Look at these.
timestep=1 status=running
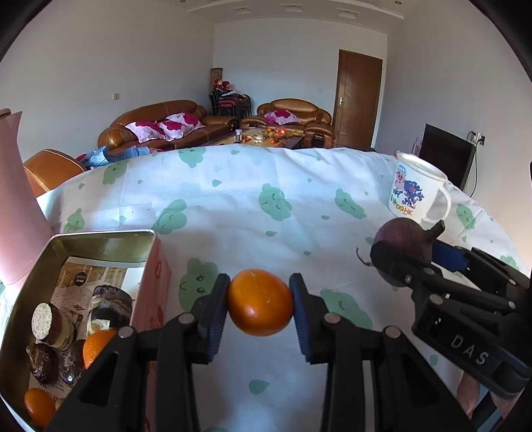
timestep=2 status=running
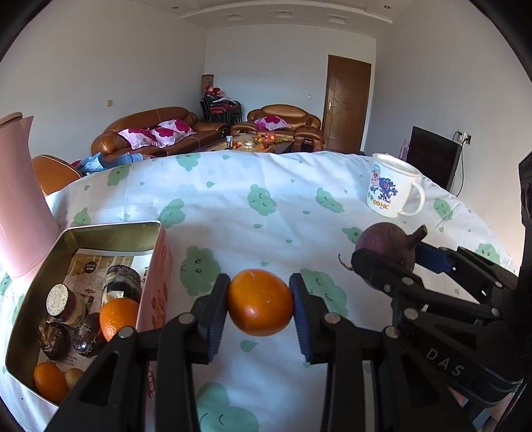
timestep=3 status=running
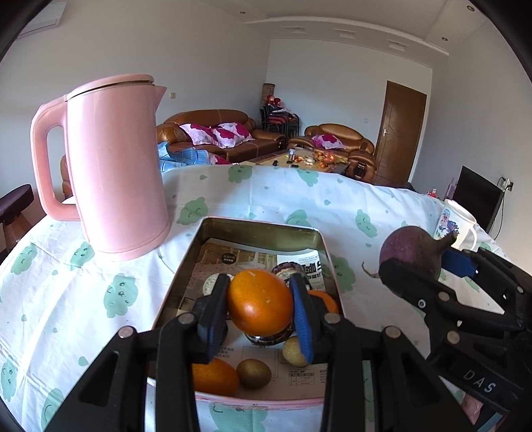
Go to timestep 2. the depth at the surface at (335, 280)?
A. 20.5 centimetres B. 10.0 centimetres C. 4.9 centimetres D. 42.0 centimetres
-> A
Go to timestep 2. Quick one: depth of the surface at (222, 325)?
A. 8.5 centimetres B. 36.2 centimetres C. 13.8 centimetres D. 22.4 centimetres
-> A
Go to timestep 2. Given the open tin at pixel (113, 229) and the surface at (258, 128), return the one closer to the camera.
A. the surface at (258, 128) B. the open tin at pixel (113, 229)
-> B
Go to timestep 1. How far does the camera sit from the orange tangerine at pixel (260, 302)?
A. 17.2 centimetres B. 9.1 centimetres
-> B
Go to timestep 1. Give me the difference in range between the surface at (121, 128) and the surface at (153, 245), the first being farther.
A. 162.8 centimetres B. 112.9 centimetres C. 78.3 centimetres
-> A
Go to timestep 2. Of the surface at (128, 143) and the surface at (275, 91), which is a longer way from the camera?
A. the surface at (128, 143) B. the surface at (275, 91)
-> B
